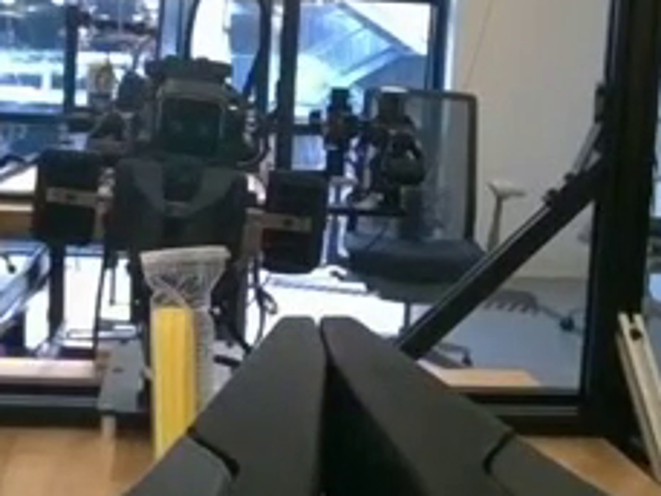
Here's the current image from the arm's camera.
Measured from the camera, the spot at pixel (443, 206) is 291 centimetres away.
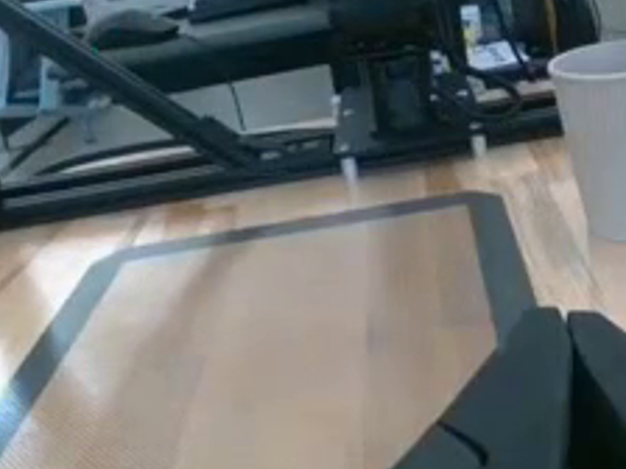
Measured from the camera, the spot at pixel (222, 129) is 79 centimetres away.
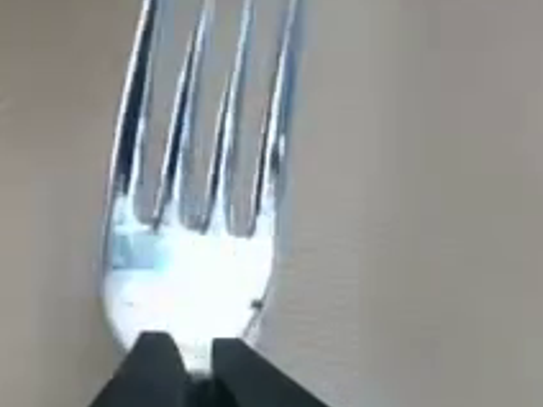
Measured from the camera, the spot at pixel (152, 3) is 16 centimetres away.
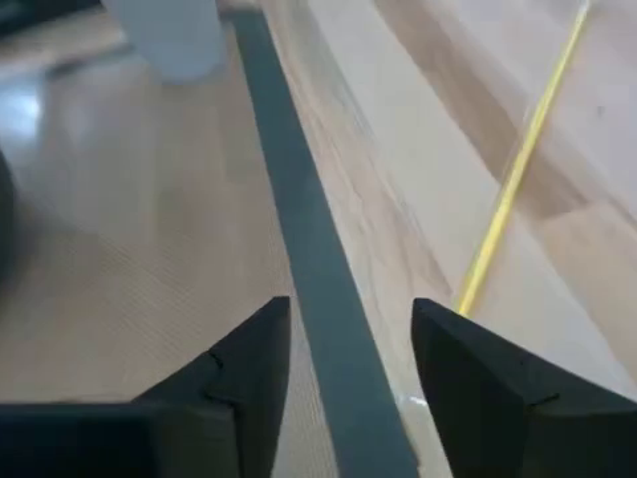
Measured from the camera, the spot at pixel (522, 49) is 26 centimetres away.
